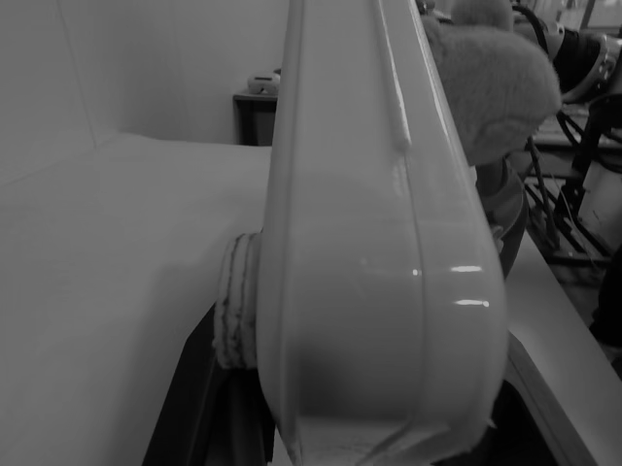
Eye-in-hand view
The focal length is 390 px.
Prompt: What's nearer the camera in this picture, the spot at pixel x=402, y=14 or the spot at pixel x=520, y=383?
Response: The spot at pixel x=520, y=383.

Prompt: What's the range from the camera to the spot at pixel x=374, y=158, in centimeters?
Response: 6.2 cm.

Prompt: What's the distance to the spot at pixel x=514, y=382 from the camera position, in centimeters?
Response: 6.4 cm.

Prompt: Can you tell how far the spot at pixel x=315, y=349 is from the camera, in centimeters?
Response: 5.7 cm.

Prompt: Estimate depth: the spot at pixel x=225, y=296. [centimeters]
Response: 6.3 cm.

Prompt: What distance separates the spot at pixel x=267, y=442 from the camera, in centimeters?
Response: 7.4 cm.

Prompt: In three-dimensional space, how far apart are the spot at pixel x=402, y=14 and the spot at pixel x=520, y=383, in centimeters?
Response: 7.8 cm.

